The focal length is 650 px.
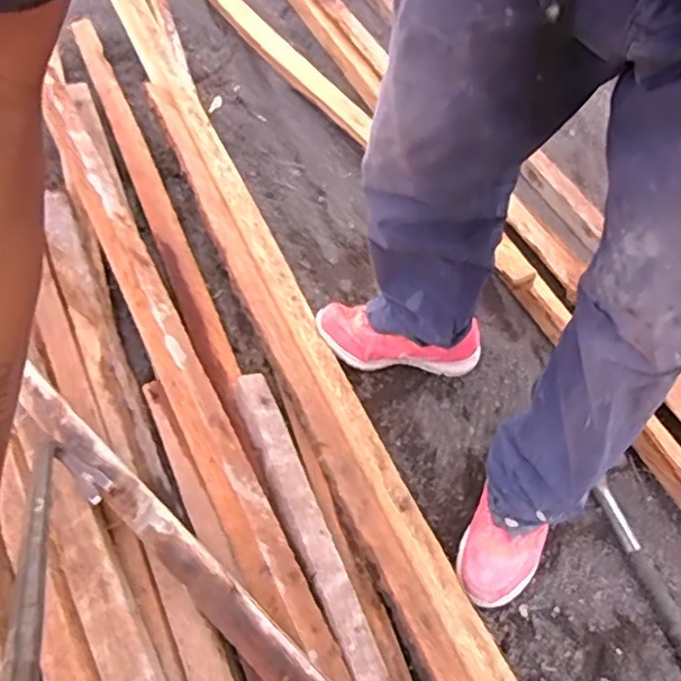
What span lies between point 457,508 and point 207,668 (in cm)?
40.7

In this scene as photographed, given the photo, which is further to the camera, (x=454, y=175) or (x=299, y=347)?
(x=299, y=347)

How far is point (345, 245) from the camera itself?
1.245m

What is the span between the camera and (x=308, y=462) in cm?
89.3

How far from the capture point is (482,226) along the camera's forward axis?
0.776 m

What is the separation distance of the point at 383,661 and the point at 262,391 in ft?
1.346

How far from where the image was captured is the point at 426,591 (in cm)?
79.8

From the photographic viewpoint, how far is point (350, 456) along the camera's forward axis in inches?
35.33

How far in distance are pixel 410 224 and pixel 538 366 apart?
432mm

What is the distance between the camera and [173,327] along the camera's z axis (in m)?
1.011

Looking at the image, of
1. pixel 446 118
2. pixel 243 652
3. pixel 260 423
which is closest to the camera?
pixel 446 118

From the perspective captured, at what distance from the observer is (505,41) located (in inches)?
22.28

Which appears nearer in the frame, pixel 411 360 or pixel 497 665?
pixel 497 665

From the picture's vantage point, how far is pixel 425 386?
1051 millimetres

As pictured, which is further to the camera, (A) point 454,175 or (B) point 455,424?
(B) point 455,424

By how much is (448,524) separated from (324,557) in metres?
0.212

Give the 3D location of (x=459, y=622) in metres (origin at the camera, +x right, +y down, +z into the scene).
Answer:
(0.149, 0.354, 0.783)

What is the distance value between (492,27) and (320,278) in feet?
2.219

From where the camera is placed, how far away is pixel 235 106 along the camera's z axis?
58.58 inches

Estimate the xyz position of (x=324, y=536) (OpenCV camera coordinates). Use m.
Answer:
(-0.021, 0.254, 0.828)

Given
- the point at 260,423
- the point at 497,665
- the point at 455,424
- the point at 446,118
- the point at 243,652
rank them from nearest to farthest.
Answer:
the point at 446,118, the point at 243,652, the point at 497,665, the point at 260,423, the point at 455,424

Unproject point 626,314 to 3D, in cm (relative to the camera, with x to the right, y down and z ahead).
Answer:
(25.3, -2.3, 56.4)

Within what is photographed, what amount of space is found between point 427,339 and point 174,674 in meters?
0.548
